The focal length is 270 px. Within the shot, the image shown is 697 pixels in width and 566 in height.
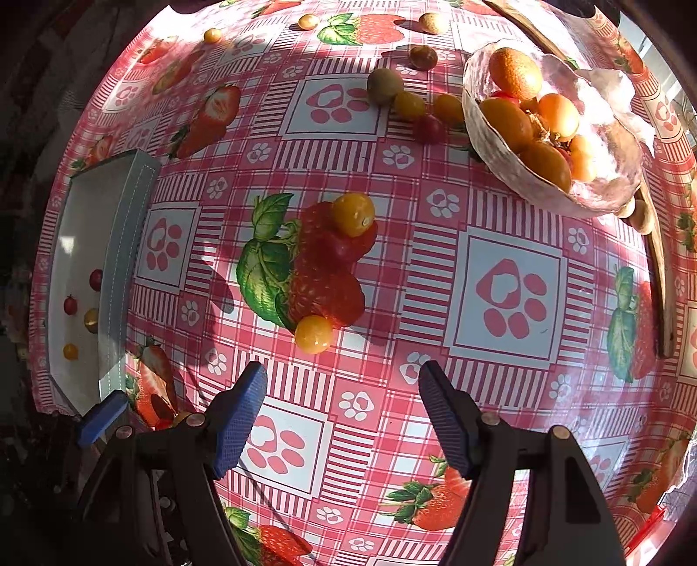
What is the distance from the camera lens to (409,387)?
142 millimetres

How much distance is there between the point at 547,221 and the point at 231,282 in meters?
0.21

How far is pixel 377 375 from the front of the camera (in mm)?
146

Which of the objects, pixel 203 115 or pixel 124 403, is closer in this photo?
pixel 124 403

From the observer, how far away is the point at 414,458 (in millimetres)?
139

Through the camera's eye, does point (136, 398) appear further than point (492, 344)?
Yes

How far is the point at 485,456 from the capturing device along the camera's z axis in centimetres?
5.8

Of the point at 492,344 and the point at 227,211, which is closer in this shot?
the point at 492,344

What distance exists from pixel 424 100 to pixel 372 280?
12.4cm

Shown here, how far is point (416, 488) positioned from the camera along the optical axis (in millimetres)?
137

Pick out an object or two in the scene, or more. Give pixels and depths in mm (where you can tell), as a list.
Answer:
- glass bowl [513, 173]
- wooden board [661, 278]
- yellow tomato [313, 333]: 139 mm
- table [330, 62]

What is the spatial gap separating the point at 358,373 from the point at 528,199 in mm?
138

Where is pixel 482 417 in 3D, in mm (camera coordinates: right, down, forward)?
(46, 39, 73)

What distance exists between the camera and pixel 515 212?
133 millimetres

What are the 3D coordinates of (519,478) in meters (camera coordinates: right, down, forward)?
(0.121, 0.123, 0.121)

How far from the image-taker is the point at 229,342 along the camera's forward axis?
0.547 feet

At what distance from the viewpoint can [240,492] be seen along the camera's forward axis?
162 mm

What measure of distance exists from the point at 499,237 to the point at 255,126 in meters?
0.19
